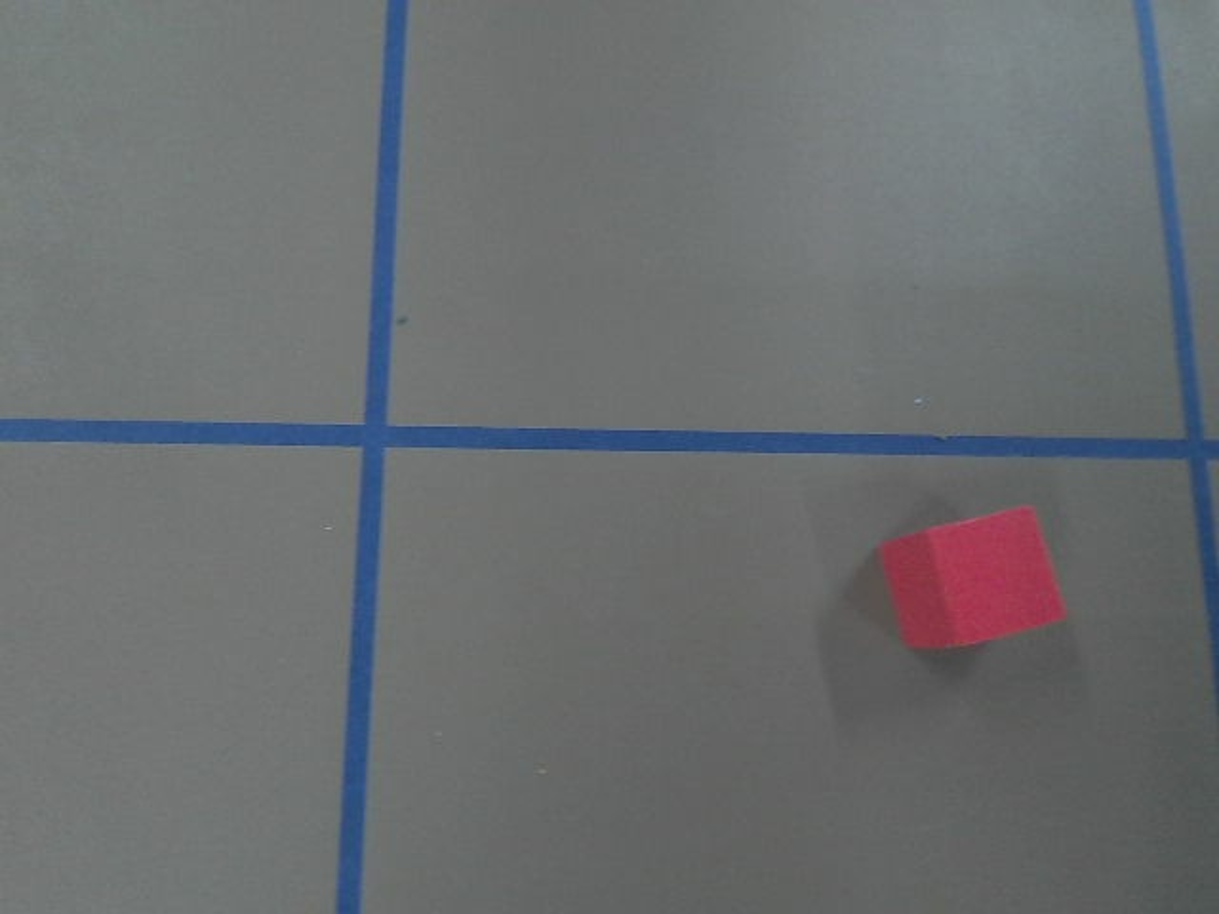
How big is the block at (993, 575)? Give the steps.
Physical size ≈ 6.8 cm
Edge pixels: (894, 601), (1051, 560)
Apparent size = √((1051 − 894)² + (601 − 560)²) = 162 px
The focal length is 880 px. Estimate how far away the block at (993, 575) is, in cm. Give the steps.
Depth = focal length × physical size / apparent size = 880 × 6.8 / 162 = 36.9 cm
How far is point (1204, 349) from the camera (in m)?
0.452
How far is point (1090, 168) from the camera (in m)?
0.464
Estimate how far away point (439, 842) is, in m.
0.374
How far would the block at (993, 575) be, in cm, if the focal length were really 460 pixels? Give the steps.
Depth = focal length × physical size / apparent size = 460 × 6.8 / 162 = 19.3 cm
